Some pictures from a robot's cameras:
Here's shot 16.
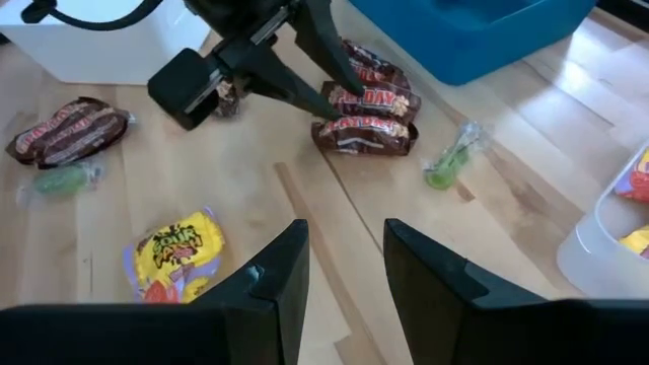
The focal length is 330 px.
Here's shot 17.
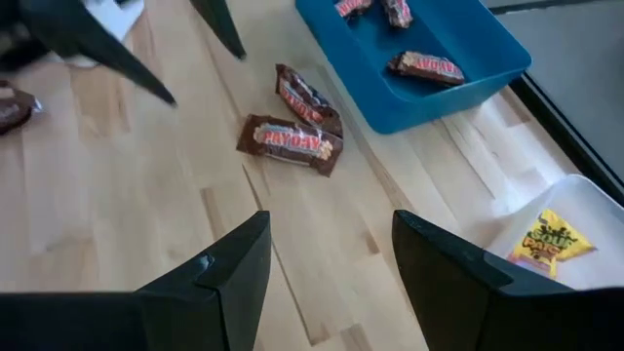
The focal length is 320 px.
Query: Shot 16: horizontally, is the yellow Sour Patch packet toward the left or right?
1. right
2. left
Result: 2. left
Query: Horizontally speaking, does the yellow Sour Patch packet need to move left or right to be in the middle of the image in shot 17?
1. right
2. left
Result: 2. left
